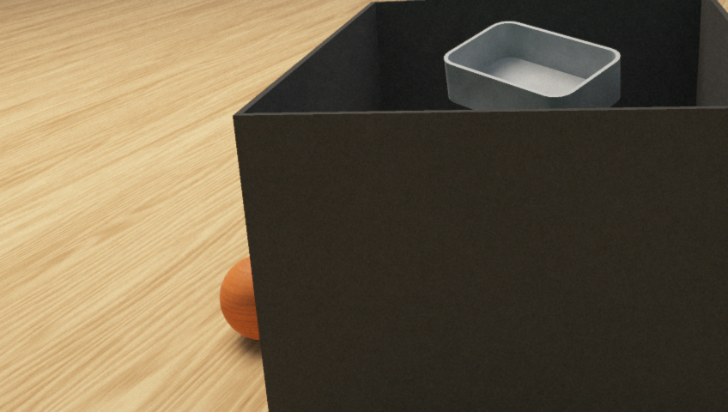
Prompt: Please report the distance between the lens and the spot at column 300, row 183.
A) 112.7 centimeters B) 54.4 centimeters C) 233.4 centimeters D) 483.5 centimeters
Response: B

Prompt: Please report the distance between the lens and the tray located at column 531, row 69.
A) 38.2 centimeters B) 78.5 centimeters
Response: B

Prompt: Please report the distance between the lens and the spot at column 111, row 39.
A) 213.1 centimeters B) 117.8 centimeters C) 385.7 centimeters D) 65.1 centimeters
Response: A

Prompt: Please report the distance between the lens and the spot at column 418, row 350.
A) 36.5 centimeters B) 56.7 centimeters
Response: B

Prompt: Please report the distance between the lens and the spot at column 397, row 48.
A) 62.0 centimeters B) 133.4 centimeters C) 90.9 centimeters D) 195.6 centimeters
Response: C

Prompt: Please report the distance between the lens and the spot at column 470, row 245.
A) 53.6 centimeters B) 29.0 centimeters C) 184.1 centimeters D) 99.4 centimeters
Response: A

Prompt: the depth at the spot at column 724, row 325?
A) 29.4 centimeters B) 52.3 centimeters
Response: B

